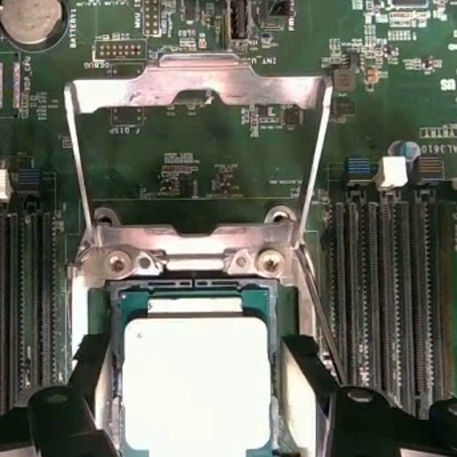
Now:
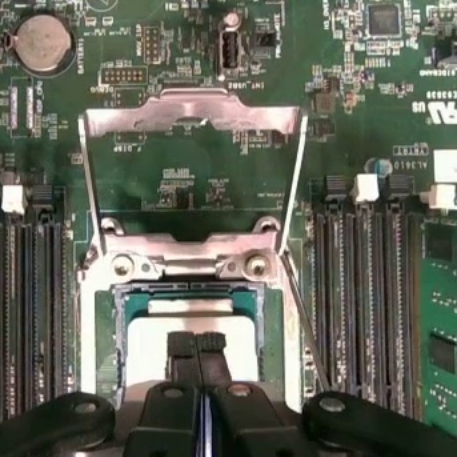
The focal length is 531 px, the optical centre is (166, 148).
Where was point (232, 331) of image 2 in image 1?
[241, 333]
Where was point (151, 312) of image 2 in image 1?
[150, 312]
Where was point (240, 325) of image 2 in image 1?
[250, 327]
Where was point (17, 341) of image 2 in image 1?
[2, 345]
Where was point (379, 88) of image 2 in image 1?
[403, 64]
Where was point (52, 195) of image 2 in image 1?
[40, 180]
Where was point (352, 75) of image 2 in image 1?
[373, 49]
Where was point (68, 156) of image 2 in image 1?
[59, 138]
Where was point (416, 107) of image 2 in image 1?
[445, 84]
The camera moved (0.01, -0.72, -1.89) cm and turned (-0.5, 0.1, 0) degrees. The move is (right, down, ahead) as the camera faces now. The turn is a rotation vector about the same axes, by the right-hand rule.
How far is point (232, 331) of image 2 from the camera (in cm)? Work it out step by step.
Same point in image 1: (241, 333)
Lens distortion: small
Corrected for the turn = (241, 333) rotated by (0.5, -0.1, 0) degrees = (240, 328)
Disparity in x = 240 - 232 = 8 px, too small to triangulate
Depth by eye ≈ 17.3 cm
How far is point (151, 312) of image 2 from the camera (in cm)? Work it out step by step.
Same point in image 1: (150, 312)
Lens distortion: small
Corrected for the turn = (150, 312) rotated by (0.5, -0.1, 0) degrees = (149, 307)
Disparity in y = 307 - 312 = -5 px, too small to triangulate
Depth by eye ≈ 17.5 cm
